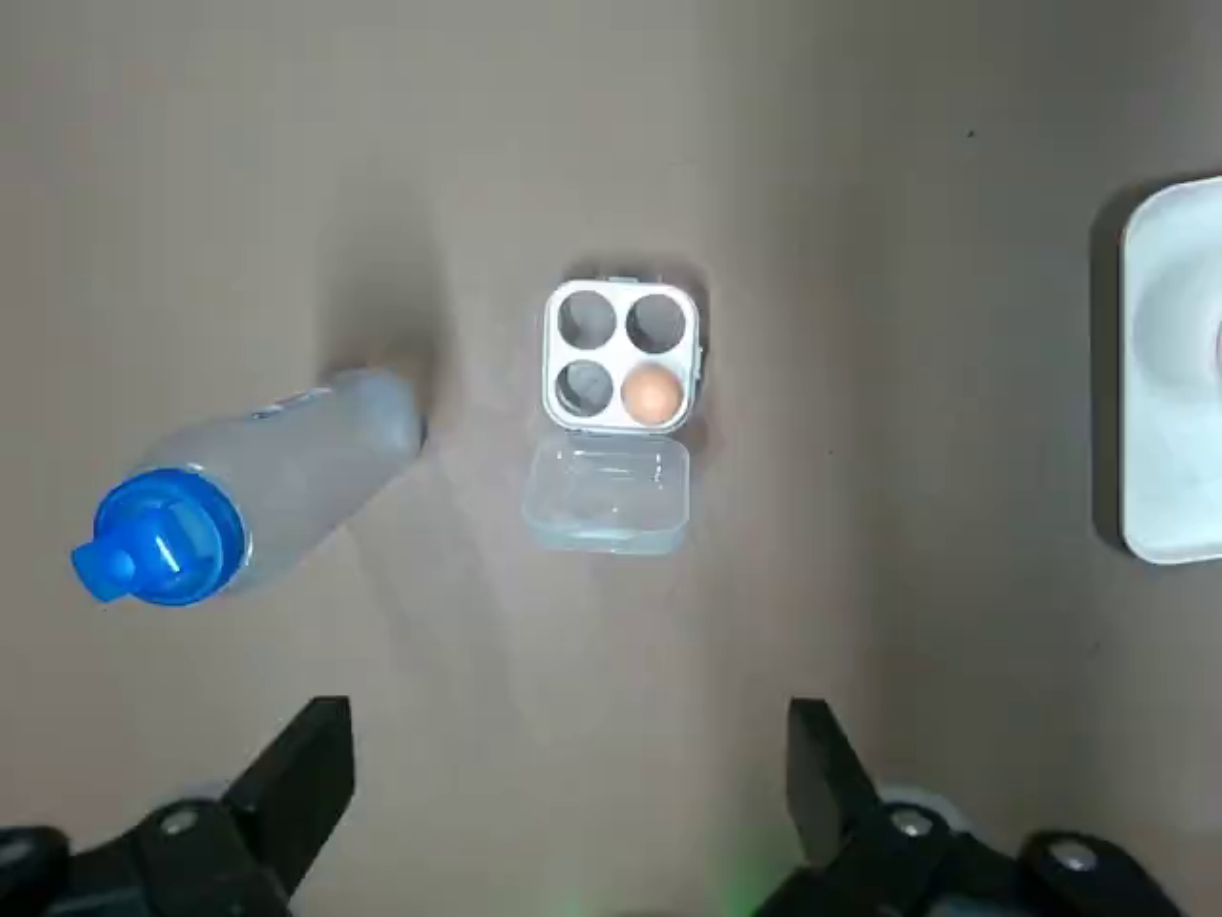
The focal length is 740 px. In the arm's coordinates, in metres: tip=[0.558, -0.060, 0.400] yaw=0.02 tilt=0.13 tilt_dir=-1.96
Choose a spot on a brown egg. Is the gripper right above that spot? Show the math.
Brown egg: at (652, 390)
Where the gripper would land: (638, 415)
Gap right in the image ≈ 0.009 m
Gap up in the image ≈ 0.018 m
Image right, in the arm's axes = (cos(yaw), sin(yaw)) = (cos(0.02), sin(0.02)) = (1.000, 0.020)
Image up, in the arm's axes = (-sin(yaw), cos(yaw)) = (-0.020, 1.000)
Move = gap right × image right + gap up × image up = 0.009 × (1.000, 0.020) + 0.018 × (-0.020, 1.000) = (0.009, 0.018) m
Goal = tip + move = (0.558, -0.060) + (0.009, 0.018) = (0.567, -0.042) m
Length of the move = √(0.009² + 0.018²) = 0.02012 m
Lined up (within 0.02 m)? 0.02012 ≥ 0.02, so no
